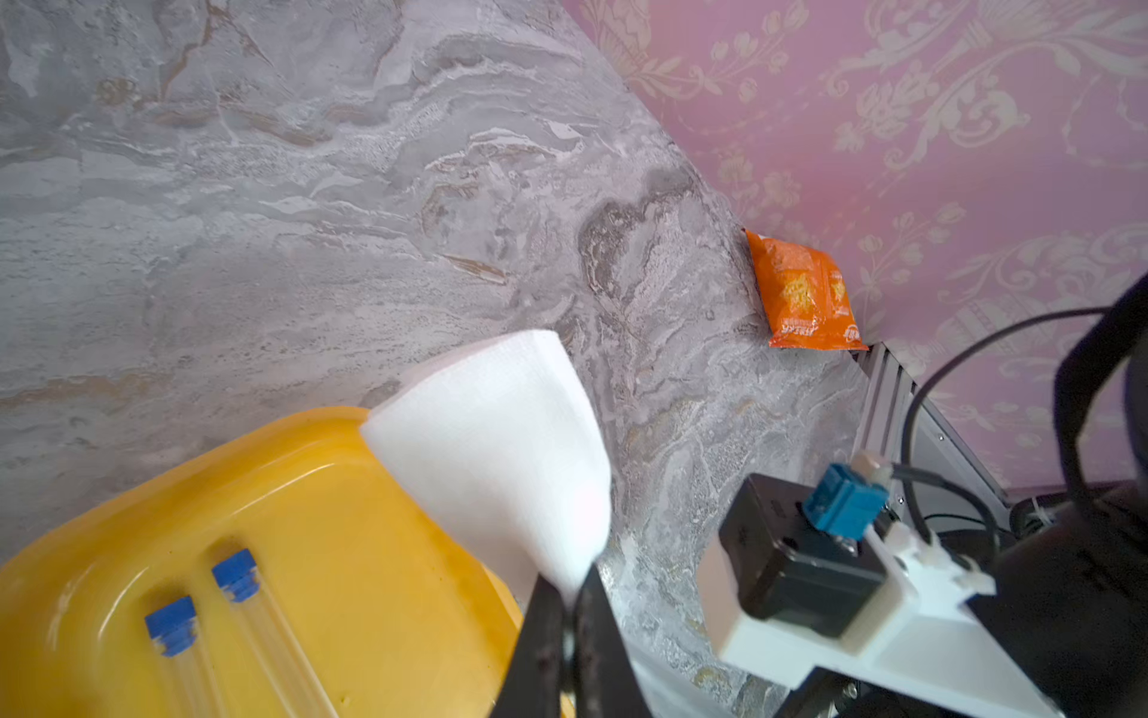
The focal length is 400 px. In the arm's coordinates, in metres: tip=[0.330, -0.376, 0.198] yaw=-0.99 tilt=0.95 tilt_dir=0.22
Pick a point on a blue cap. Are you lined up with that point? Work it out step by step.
Blue cap: pixel (233, 572)
Spot straight below the gripper: (441, 551)
Offset right in the picture ≈ -0.097 m
Offset up in the picture ≈ -0.006 m
Picture right, in the arm's axes = (cos(yaw), sin(yaw)) = (cos(-0.99), sin(-0.99)) = (0.549, -0.836)
Picture up, in the arm's axes = (-sin(yaw), cos(yaw)) = (0.836, 0.549)
Move = offset right × picture right + offset up × picture up = -0.097 × (0.549, -0.836) + (-0.006) × (0.836, 0.549) = (-0.058, 0.078) m
Goal = tip + move = (0.330, -0.376) + (-0.058, 0.078) = (0.272, -0.298) m
Distance to move = √((-0.058)² + 0.078²) = 0.097 m
Lined up (within 0.02 m)? 0.097 ≥ 0.02, so no
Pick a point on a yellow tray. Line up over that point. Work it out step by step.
Yellow tray: pixel (404, 619)
Spot straight below the gripper: (441, 551)
Offset right in the picture ≈ -0.016 m
Offset up in the picture ≈ -0.031 m
Picture right, in the arm's axes = (cos(yaw), sin(yaw)) = (cos(-0.99), sin(-0.99)) = (0.549, -0.836)
Picture up, in the arm's axes = (-sin(yaw), cos(yaw)) = (0.836, 0.549)
Move = offset right × picture right + offset up × picture up = -0.016 × (0.549, -0.836) + (-0.031) × (0.836, 0.549) = (-0.035, -0.004) m
Goal = tip + move = (0.330, -0.376) + (-0.035, -0.004) = (0.295, -0.380) m
Distance to move = √((-0.035)² + (-0.004)²) = 0.035 m
Lined up before moving (within 0.02 m)? 0.035 ≥ 0.02, so no
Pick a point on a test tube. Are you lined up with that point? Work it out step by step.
Test tube: pixel (173, 624)
Spot straight below the gripper: (441, 551)
Offset right in the picture ≈ -0.115 m
Offset up in the picture ≈ -0.025 m
Picture right, in the arm's axes = (cos(yaw), sin(yaw)) = (cos(-0.99), sin(-0.99)) = (0.549, -0.836)
Picture up, in the arm's axes = (-sin(yaw), cos(yaw)) = (0.836, 0.549)
Move = offset right × picture right + offset up × picture up = -0.115 × (0.549, -0.836) + (-0.025) × (0.836, 0.549) = (-0.084, 0.082) m
Goal = tip + move = (0.330, -0.376) + (-0.084, 0.082) = (0.246, -0.294) m
Distance to move = √((-0.084)² + 0.082²) = 0.117 m
Lined up (within 0.02 m)? 0.117 ≥ 0.02, so no
